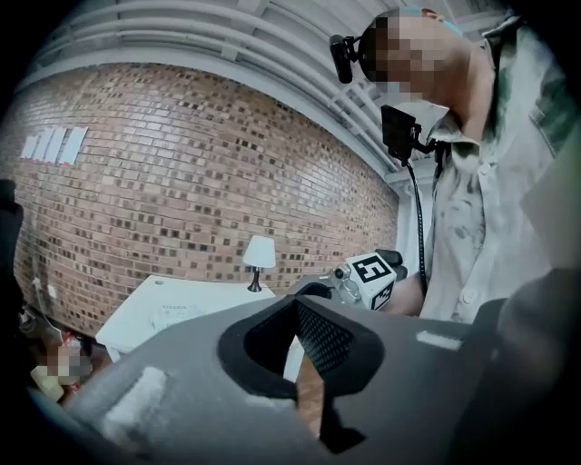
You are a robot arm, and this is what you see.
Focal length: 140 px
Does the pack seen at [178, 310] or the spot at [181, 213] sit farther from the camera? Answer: the spot at [181, 213]
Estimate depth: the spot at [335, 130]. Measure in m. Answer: 1.343 m
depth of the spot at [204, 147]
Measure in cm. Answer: 73.2 cm
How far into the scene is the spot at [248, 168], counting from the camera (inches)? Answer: 35.4 in
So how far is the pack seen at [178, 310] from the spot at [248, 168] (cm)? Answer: 90.4 cm
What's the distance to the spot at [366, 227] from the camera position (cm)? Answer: 171.2 cm
